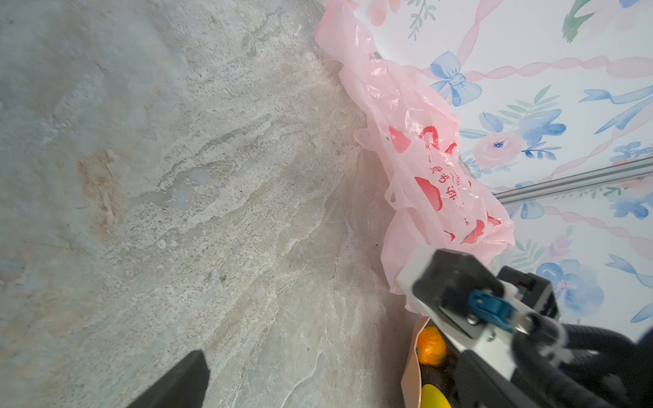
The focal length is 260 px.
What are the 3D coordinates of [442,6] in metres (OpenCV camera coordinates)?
(0.197, -0.311, 0.444)

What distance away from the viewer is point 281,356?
0.769 feet

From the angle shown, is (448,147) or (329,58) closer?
(329,58)

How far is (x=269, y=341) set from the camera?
23.0 centimetres

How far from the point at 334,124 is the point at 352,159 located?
1.99 inches

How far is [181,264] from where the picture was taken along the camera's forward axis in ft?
0.65

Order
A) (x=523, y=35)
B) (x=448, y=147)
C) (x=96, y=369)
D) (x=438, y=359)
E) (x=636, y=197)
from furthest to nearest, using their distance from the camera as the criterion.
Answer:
(x=636, y=197)
(x=523, y=35)
(x=448, y=147)
(x=438, y=359)
(x=96, y=369)

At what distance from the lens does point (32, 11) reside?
0.17 m

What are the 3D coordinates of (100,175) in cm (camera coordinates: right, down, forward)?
(-14.9, -1.8, 17.7)

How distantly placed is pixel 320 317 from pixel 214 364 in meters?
0.11

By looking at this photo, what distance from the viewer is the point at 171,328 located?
0.18 m

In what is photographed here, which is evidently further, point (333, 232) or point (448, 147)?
point (448, 147)

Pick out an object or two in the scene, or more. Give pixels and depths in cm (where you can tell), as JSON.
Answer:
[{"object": "bag", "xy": [423, 165]}, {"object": "small orange fruit", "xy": [431, 346], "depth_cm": 32.3}]

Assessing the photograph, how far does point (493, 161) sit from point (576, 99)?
22.7 centimetres

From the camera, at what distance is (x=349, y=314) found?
303 millimetres

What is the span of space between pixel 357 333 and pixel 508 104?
0.59 metres

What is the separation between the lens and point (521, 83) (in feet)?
1.76

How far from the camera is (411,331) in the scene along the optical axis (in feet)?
1.25
